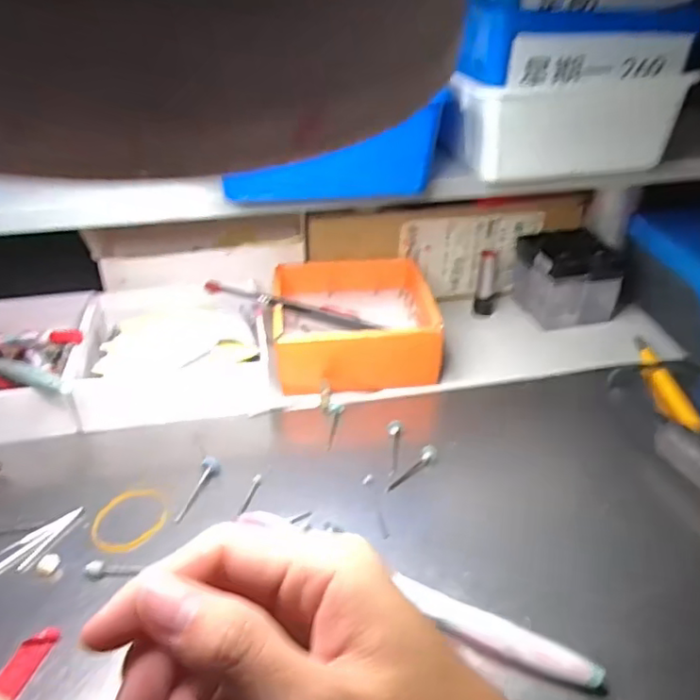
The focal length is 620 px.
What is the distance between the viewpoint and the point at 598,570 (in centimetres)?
33.8

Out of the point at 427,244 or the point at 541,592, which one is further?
the point at 427,244

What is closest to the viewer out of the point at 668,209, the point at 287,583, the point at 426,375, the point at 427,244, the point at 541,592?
the point at 287,583

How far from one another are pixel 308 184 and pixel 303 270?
0.436 feet

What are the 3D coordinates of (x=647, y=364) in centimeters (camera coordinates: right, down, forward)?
(22.9, 1.1, 47.6)

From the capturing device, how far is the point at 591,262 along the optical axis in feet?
1.650

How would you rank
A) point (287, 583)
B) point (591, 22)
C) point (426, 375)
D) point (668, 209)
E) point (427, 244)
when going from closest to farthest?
point (287, 583), point (591, 22), point (426, 375), point (427, 244), point (668, 209)

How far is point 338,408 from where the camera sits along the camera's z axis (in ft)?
1.452

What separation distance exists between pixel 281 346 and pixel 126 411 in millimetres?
132

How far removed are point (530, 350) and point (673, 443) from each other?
0.489ft

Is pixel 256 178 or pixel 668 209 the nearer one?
pixel 256 178

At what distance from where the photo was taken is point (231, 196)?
1.316 feet

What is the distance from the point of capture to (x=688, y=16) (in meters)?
0.385

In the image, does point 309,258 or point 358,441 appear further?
point 309,258

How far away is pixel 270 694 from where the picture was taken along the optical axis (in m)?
0.149

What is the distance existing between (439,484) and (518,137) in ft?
0.765

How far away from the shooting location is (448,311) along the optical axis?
0.559 m

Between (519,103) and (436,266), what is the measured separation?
7.04 inches

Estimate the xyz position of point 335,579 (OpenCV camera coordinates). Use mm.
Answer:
(-4, 64, 173)

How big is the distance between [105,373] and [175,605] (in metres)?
0.329

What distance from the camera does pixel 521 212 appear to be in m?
0.541

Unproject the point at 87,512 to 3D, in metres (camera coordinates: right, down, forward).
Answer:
(-0.154, 0.095, 0.363)

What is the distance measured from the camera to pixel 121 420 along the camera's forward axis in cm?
46.0
